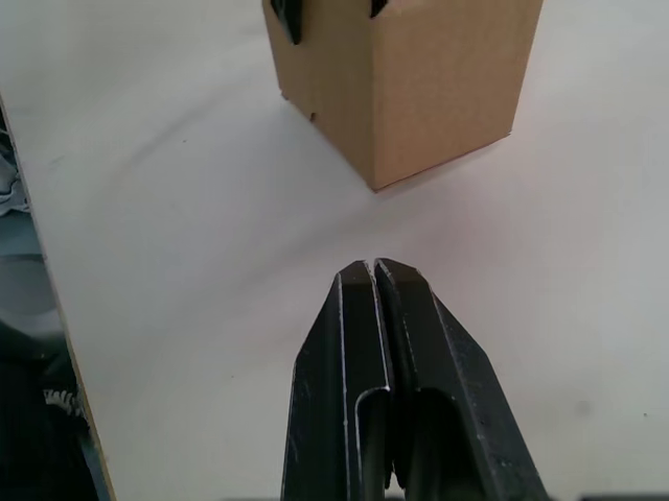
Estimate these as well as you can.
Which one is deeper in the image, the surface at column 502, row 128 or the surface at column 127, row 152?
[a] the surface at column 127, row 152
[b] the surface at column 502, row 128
a
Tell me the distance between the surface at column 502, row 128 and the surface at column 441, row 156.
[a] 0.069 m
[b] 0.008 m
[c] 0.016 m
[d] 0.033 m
d
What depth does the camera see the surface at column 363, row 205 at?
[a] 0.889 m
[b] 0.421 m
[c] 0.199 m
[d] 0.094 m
c
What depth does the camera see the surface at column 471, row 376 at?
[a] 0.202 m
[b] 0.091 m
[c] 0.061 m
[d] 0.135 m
c
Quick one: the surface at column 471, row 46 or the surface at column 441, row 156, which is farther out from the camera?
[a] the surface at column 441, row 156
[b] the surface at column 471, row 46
a
